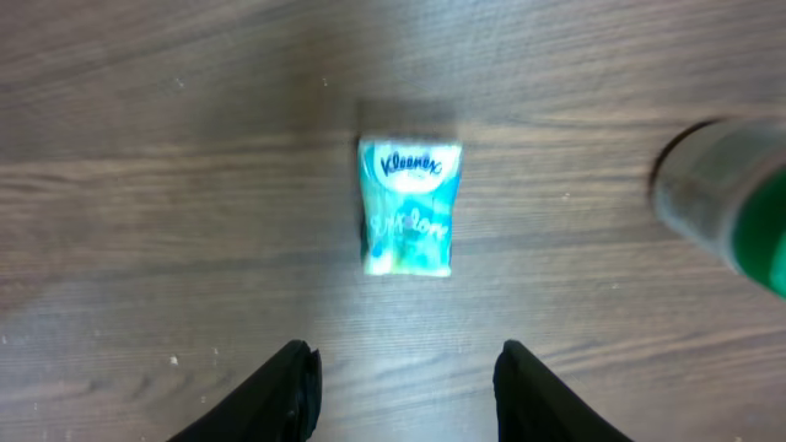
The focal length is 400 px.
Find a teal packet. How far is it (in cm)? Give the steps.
Location: (410, 170)
Edges: (365, 206), (452, 208)
Apparent span = √((452 - 365)² + (208 - 206)²) = 87 px
True span ≈ 4.4 cm
Distance = focal length × true span / apparent span = 400 × 4.4 / 87 = 20.2 cm
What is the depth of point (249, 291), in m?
0.258
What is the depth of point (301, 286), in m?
0.257
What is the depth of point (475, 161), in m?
0.224
